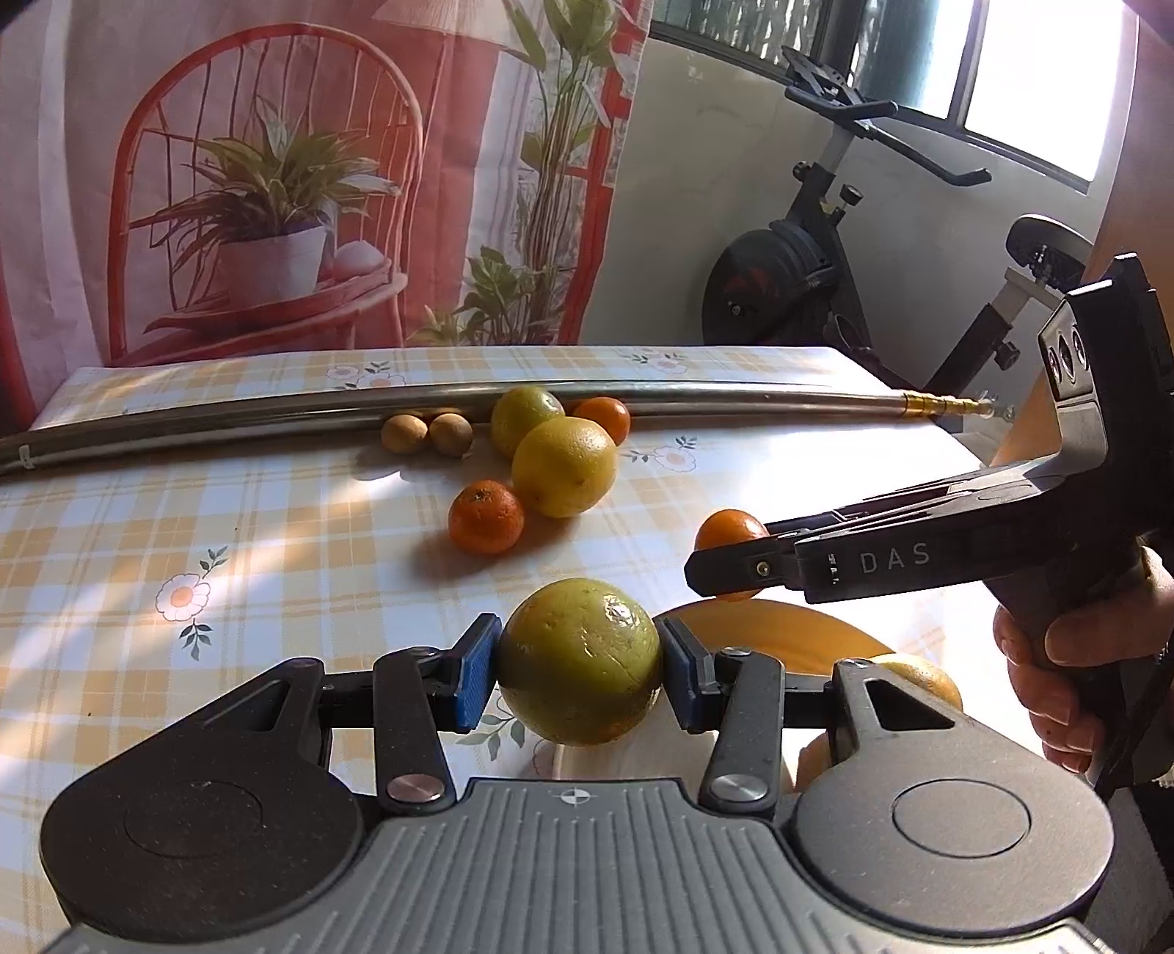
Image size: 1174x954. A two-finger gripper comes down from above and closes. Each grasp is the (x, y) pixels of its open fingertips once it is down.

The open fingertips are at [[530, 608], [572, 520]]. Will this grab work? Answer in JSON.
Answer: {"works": false, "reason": "misses"}

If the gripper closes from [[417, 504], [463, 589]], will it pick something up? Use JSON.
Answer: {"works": false, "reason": "slips"}

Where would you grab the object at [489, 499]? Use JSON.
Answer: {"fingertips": [[428, 528], [542, 539]]}

